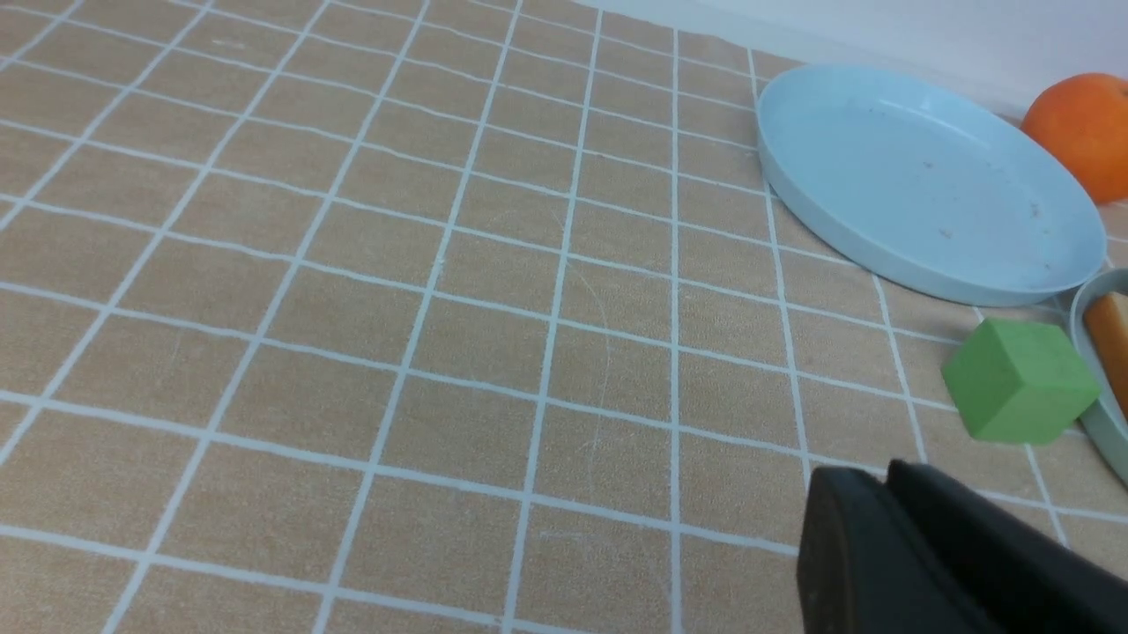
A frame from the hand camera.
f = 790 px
Can I get the width of the green block (inches)? Digits only. 2
Give the depth of the green block relative to the camera. In inches, please. Digits only. 11
